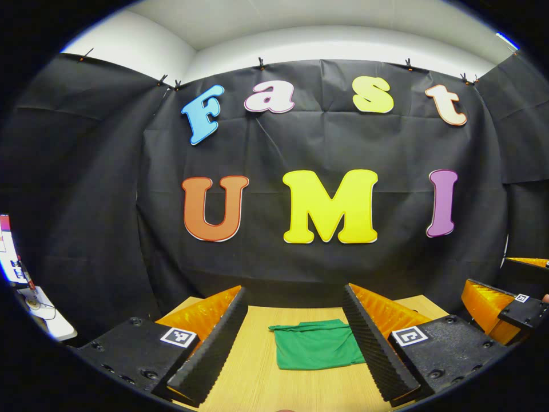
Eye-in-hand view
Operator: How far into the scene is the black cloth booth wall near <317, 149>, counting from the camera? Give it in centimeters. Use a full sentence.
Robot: In this image, the depth of the black cloth booth wall near <317, 149> is roughly 61.6 centimeters.
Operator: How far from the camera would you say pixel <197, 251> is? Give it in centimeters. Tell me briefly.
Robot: From the lens, pixel <197, 251> is about 69.2 centimeters away.
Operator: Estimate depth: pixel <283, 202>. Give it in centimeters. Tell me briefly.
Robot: In camera coordinates, pixel <283, 202> has a depth of 63.8 centimeters.
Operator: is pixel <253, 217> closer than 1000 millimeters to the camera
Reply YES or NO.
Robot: YES.
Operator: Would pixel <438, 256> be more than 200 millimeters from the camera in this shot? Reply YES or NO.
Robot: YES.
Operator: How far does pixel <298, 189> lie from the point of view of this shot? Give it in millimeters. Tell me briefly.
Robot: The distance between the lens and pixel <298, 189> is 621 millimeters.
